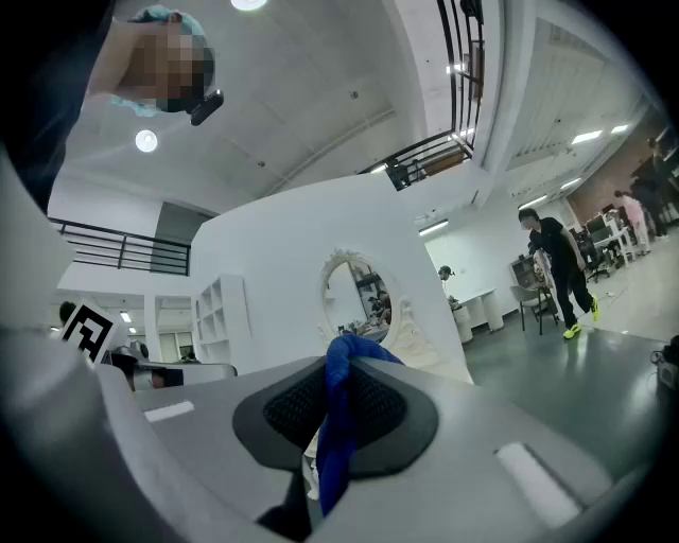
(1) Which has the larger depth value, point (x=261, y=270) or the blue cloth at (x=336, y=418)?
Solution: point (x=261, y=270)
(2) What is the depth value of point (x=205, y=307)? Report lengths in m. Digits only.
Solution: 1.919
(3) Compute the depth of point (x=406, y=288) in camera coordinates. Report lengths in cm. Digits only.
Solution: 93.0
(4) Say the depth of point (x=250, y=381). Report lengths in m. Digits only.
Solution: 0.060
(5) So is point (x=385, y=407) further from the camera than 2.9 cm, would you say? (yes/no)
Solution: yes
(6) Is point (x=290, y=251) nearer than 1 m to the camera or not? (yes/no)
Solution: no
